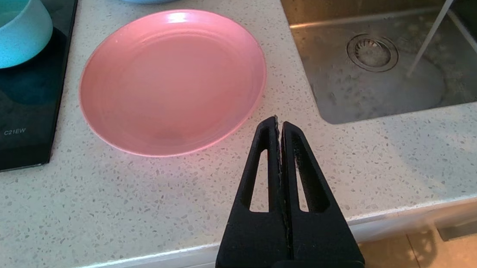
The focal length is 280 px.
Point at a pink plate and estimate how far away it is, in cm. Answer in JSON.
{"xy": [172, 80], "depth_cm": 34.6}
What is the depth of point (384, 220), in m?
0.282
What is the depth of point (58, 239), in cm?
25.8
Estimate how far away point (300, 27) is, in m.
0.681
